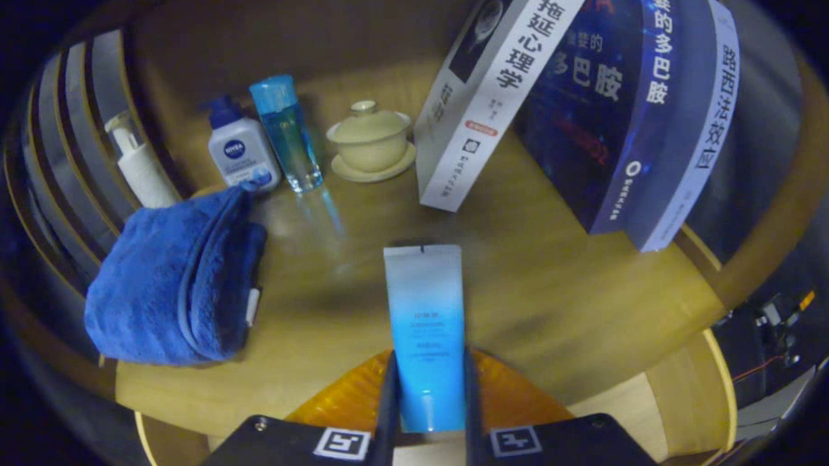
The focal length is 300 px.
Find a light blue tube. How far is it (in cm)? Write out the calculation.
Position in the image: (424, 278)
Edges: (393, 340), (463, 337)
Size in the image = sqrt((463 - 393)^2 + (340 - 337)^2) = 70 px
True size: about 3.5 cm
Distance from the camera = focal length * true size / size in the image = 300 * 3.5 / 70 = 15.0 cm
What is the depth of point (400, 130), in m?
0.247
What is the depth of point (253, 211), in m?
0.274
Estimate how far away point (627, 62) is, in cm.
11.6
